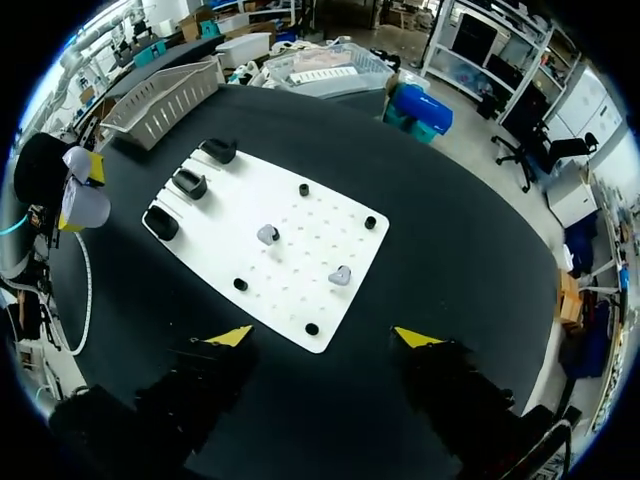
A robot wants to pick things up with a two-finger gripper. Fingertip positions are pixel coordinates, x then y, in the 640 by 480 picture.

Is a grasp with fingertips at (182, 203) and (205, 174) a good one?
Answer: Yes

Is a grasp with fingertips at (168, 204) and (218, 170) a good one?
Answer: Yes

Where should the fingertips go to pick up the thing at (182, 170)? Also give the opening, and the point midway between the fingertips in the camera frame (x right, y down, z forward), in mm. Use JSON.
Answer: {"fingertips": [[181, 204], [207, 173]], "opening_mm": 54, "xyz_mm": [-166, -80, 224]}

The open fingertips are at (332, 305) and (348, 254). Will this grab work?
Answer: Yes

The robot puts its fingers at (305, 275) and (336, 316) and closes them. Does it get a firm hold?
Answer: No

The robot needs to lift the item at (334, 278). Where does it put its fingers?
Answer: [[328, 265], [350, 297]]

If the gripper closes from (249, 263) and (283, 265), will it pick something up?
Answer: No

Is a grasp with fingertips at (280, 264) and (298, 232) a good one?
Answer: No

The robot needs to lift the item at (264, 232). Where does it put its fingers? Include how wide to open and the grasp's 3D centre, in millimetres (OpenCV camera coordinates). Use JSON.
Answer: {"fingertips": [[253, 238], [287, 242]], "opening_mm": 36, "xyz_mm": [-54, -11, 205]}

